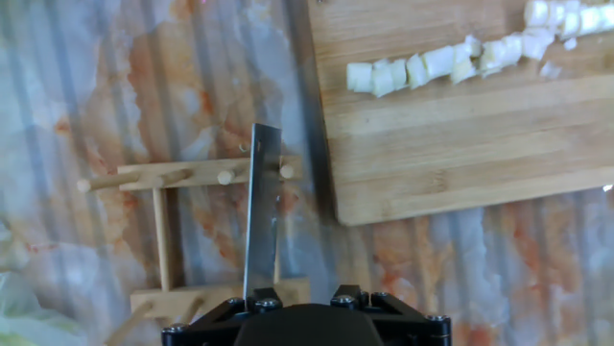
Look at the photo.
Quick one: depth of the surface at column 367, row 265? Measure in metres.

0.408 metres.

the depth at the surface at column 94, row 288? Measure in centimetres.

39.9 centimetres.

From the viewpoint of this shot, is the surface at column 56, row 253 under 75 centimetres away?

Yes.

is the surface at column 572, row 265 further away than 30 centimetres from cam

Yes.

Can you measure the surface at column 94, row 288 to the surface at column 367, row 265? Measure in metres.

0.253 metres.

